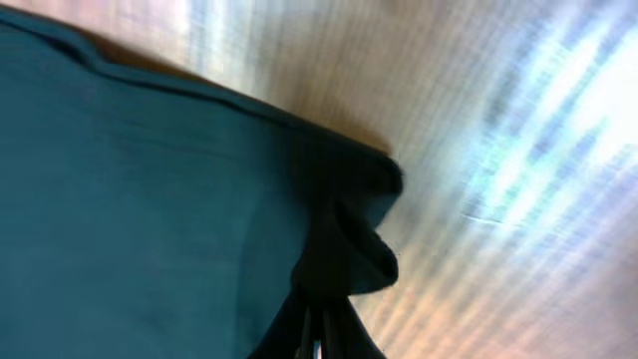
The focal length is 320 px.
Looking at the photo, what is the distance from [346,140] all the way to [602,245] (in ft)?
0.34

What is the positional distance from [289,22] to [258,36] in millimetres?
11

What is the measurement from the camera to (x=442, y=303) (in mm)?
146

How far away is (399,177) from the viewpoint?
115mm

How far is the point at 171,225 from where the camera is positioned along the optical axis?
14.5 centimetres

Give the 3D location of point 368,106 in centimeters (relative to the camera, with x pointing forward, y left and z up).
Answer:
(10.4, -1.7, 2.3)

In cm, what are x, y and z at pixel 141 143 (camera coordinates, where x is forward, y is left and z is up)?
(12.5, 6.8, 1.4)

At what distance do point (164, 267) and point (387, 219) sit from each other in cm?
11.3

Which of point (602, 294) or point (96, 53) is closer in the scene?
point (96, 53)

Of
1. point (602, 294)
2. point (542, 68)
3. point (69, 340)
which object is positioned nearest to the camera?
point (542, 68)

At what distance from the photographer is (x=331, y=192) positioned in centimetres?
12.2

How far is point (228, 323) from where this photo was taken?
0.583ft

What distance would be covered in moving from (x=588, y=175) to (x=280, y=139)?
10.3 cm

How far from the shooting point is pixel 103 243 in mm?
158

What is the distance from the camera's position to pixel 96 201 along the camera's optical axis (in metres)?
0.14

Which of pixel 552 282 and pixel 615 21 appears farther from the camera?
pixel 552 282

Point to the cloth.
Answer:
[350, 250]

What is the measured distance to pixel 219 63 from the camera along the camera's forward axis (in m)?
0.10
